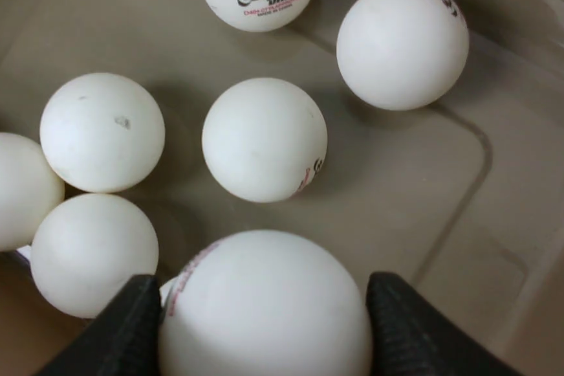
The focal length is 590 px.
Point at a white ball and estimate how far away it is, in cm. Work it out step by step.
Pixel: (403, 33)
Endpoints: (357, 1), (447, 90)
Apparent size = sqrt((447 - 357)^2 + (90 - 1)^2) = 127 px
Physical size: about 3.8 cm
Distance from the camera = focal length * physical size / apparent size = 590 * 3.8 / 127 = 17.7 cm
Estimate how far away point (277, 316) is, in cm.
9.5
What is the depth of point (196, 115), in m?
0.211
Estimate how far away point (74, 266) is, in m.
0.173
